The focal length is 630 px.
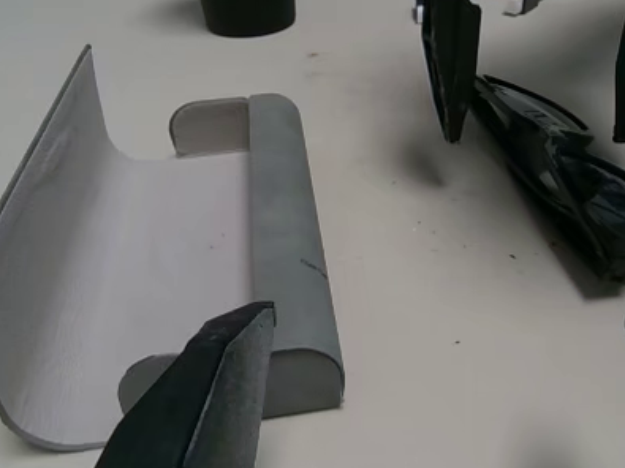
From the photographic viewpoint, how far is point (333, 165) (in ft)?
0.898

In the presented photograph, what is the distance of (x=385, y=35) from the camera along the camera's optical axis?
1.308 feet

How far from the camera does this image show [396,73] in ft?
1.141

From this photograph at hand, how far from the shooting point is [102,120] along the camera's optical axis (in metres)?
0.274

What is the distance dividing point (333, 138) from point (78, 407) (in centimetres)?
16.7

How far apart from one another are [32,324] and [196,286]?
0.053 meters

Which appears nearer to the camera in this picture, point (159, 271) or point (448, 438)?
point (448, 438)

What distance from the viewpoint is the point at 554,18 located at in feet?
1.317

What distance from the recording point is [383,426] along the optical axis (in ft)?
0.533

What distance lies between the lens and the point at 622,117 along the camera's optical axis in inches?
9.12

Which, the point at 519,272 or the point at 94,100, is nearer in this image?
the point at 519,272

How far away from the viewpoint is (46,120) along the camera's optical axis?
8.45 inches

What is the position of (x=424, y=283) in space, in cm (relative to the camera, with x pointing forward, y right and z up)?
(20.6, 3.8, -1.7)

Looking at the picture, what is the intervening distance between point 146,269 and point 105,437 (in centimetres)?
7.1

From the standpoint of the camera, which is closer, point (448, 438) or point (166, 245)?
point (448, 438)

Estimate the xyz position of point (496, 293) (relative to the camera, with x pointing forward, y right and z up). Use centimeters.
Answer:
(19.8, 6.0, -2.0)

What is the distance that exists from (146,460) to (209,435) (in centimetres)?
1.0
